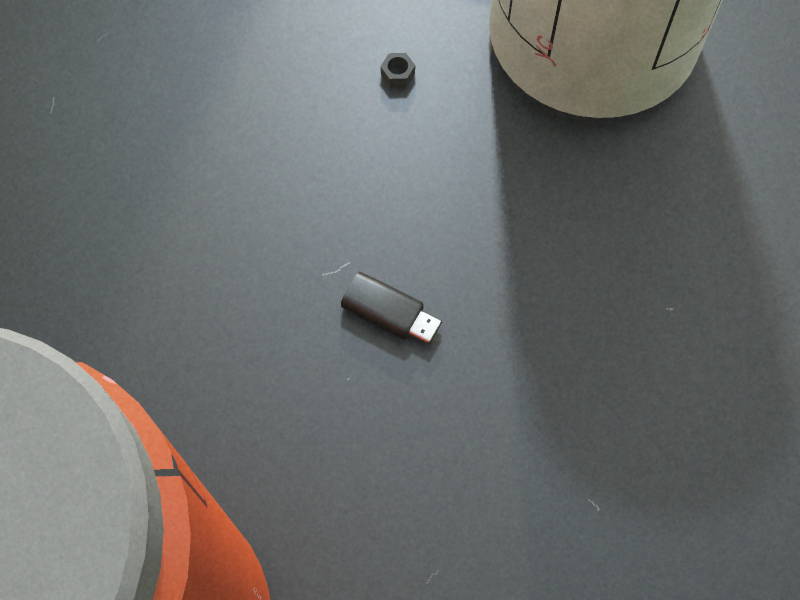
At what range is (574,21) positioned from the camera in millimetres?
301

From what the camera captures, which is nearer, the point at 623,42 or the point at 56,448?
the point at 56,448

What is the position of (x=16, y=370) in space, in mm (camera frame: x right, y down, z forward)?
(-59, 11, 168)

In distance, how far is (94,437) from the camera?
164mm

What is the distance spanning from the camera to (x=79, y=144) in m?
0.345

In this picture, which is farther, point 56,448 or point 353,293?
point 353,293

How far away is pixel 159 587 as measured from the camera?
172 millimetres

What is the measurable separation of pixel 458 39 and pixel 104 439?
231 millimetres

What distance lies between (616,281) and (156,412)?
0.458ft

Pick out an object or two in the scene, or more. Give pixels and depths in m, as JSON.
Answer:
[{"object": "plug", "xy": [389, 309], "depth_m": 0.315}]

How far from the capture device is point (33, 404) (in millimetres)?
166

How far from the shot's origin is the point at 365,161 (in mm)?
342

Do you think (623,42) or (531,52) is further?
(531,52)

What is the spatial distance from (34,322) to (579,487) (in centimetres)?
16.5

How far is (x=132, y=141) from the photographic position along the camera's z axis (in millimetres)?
345

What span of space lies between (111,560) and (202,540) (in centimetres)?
3.4

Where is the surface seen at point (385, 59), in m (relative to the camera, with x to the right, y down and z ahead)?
(-0.005, -0.077, 0.350)

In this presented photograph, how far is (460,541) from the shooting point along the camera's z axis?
11.73 inches
